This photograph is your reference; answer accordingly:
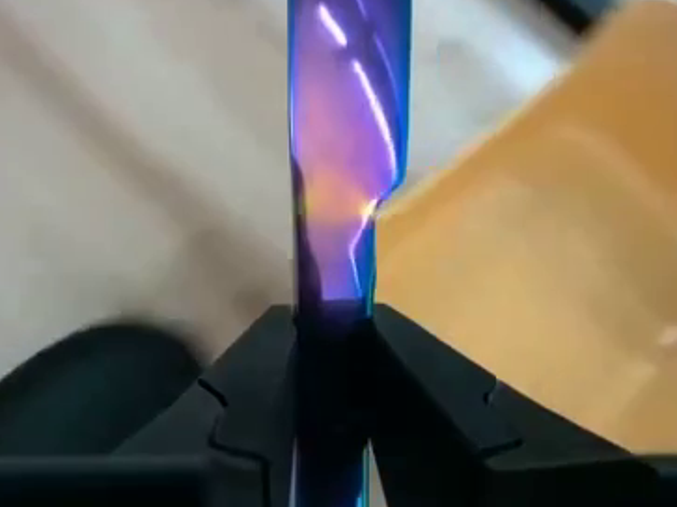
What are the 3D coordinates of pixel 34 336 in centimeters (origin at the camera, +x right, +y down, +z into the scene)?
(-11.9, 3.3, 22.9)

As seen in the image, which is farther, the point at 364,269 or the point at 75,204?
the point at 75,204

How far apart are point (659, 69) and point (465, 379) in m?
0.253

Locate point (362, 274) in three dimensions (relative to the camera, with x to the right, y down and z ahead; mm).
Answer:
(3, 3, 92)

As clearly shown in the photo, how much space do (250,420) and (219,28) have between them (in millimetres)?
267

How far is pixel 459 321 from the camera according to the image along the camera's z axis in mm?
274

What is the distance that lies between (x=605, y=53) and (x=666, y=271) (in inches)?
4.29

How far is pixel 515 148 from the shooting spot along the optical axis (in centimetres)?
30.0

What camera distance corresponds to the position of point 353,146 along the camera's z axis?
89 mm

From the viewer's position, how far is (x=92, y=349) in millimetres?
232

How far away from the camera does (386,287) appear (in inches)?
10.57

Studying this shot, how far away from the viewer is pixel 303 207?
90mm

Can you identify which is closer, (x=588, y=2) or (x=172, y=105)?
(x=172, y=105)

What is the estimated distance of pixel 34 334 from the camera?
0.229 m

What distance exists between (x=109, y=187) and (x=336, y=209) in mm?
194

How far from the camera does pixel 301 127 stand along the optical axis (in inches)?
3.46

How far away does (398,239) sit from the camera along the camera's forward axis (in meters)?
0.273

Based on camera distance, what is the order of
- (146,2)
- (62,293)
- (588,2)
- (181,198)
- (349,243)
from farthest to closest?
1. (588,2)
2. (146,2)
3. (181,198)
4. (62,293)
5. (349,243)

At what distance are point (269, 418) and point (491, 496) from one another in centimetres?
2.4

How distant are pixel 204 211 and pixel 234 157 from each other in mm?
30

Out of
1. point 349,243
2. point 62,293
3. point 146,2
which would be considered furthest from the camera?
point 146,2

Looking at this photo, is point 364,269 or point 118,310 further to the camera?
point 118,310

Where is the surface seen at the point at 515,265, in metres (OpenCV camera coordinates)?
(0.081, 0.005, 0.289)
